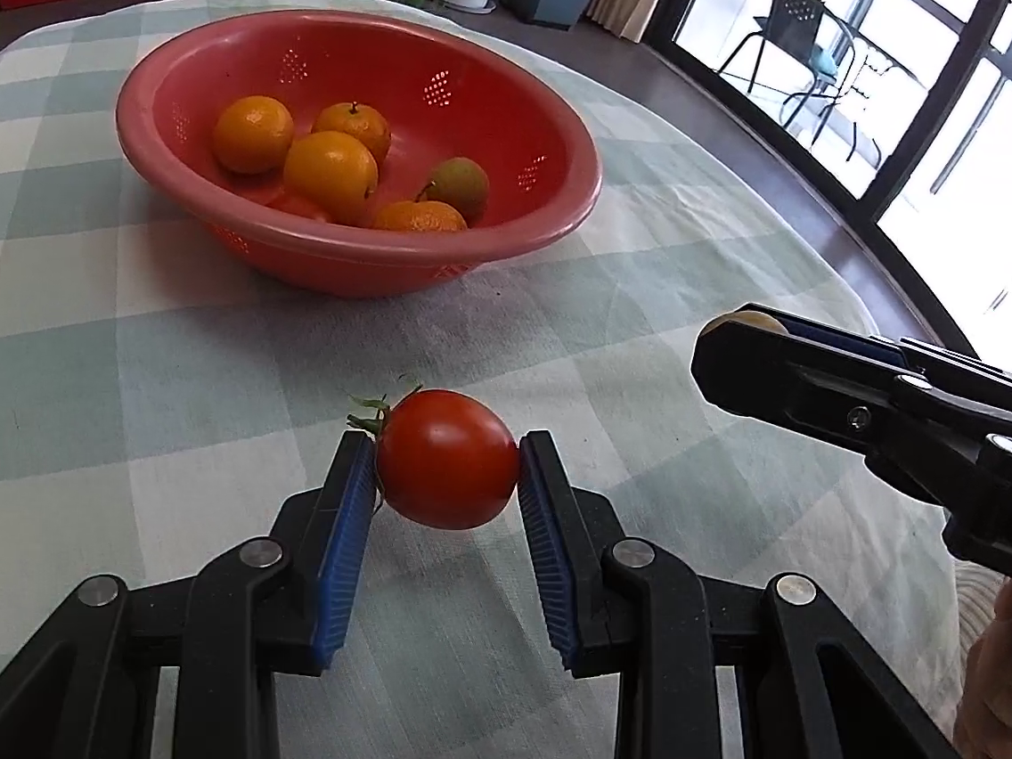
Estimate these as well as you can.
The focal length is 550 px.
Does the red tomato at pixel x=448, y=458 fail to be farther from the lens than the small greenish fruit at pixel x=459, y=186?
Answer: yes
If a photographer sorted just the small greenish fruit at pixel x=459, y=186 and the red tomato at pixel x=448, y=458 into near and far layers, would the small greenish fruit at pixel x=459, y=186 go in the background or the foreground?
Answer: the background
